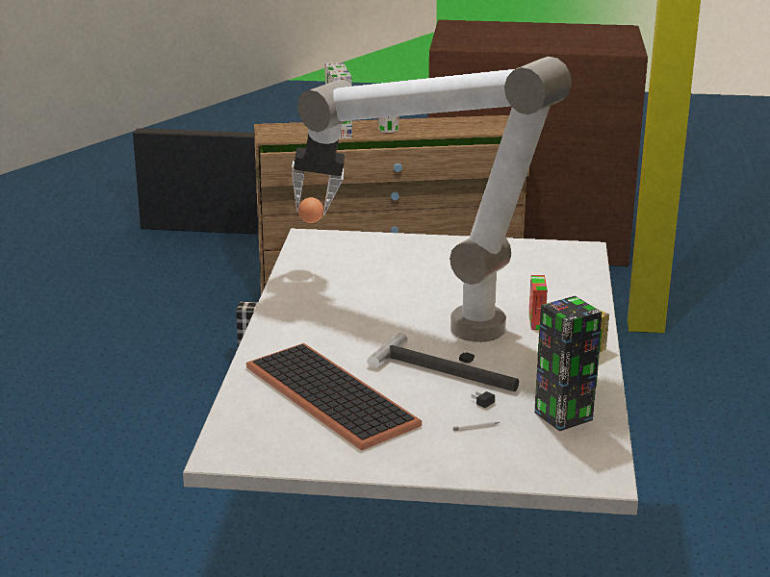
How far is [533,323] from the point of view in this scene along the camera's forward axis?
8.342 ft

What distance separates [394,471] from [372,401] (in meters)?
0.199

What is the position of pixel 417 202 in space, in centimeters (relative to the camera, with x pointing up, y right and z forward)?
(28.2, 10.6, 423.1)

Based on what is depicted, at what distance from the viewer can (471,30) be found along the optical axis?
4.700 metres

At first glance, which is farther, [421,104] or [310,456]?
[421,104]

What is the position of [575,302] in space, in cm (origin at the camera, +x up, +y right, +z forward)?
(-2.4, 32.0, 217.9)

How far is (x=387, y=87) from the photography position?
2.415 metres

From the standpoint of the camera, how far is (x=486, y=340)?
98.31 inches

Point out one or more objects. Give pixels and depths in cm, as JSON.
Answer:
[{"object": "plug", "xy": [484, 399], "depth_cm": 226.9}, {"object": "hammer", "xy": [438, 363], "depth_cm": 237.9}]

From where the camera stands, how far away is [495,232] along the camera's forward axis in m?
2.409

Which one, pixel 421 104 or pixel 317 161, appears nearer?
pixel 421 104

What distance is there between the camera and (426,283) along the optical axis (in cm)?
274.3

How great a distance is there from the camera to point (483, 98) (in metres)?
2.300

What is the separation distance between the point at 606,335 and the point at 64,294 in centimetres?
255.2

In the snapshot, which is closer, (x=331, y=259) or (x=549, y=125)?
(x=331, y=259)

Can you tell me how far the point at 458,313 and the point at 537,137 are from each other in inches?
16.19

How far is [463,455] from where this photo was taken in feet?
7.011

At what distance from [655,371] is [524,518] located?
3.009ft
